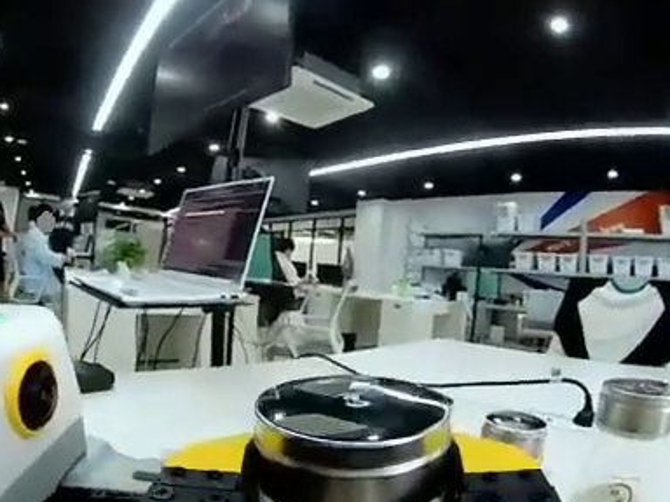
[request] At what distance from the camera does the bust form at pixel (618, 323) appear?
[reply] 0.86 metres
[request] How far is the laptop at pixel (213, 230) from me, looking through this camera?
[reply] 0.78 metres
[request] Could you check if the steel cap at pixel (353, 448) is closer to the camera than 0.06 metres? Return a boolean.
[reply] false
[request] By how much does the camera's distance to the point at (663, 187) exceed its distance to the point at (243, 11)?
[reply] 2.78 metres
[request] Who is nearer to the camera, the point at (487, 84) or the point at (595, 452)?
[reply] the point at (595, 452)
